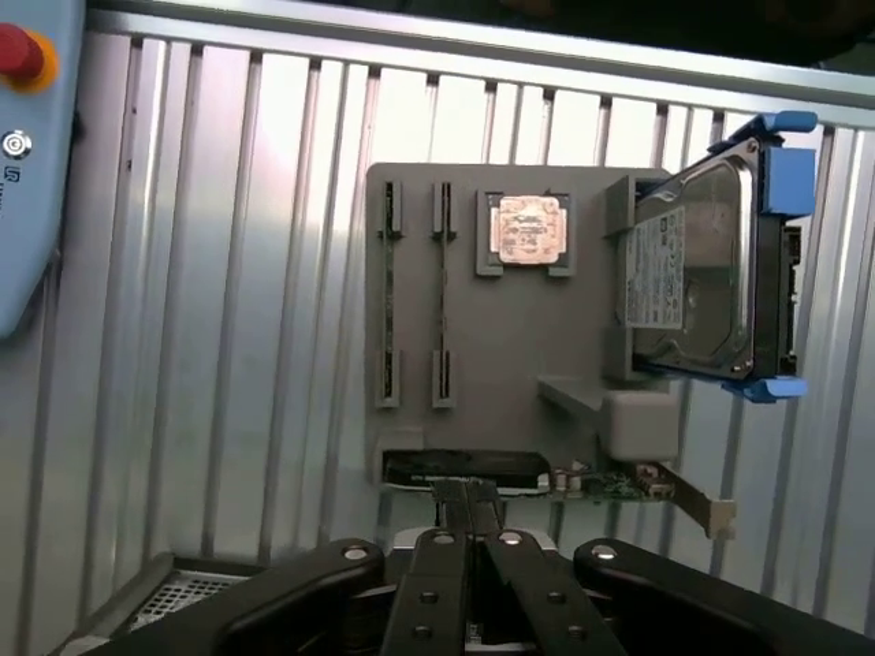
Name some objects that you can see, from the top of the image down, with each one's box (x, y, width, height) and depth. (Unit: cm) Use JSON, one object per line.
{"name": "hard disk drive", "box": [619, 138, 182, 242], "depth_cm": 24.3}
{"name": "CPU processor chip", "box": [489, 195, 78, 70], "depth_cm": 34.7}

